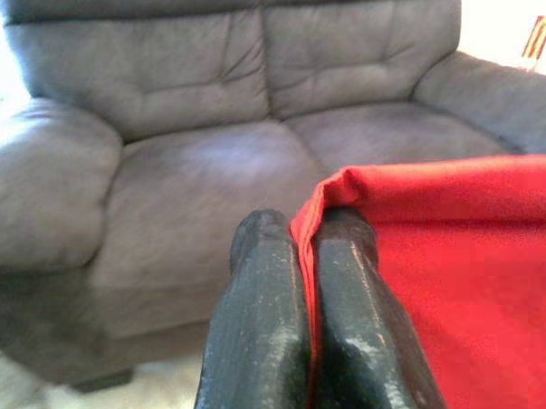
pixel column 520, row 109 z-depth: 0.915 m
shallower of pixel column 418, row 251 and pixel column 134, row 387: pixel column 418, row 251
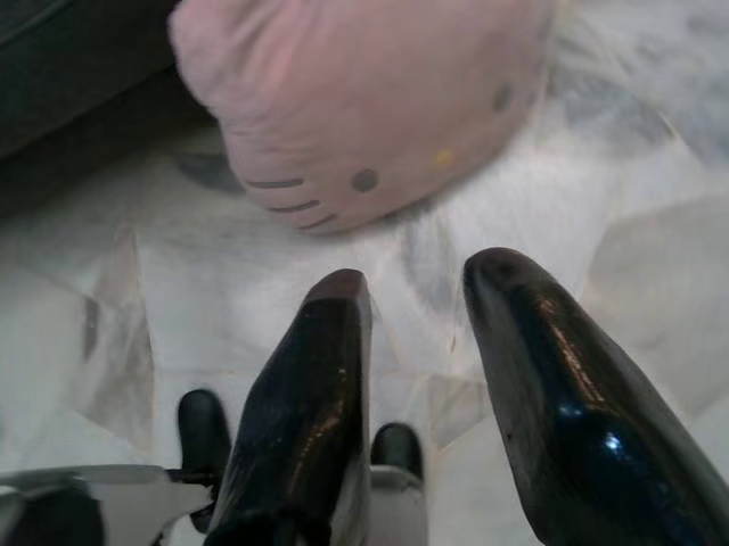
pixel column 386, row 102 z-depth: 0.457 m
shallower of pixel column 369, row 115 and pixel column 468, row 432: pixel column 369, row 115
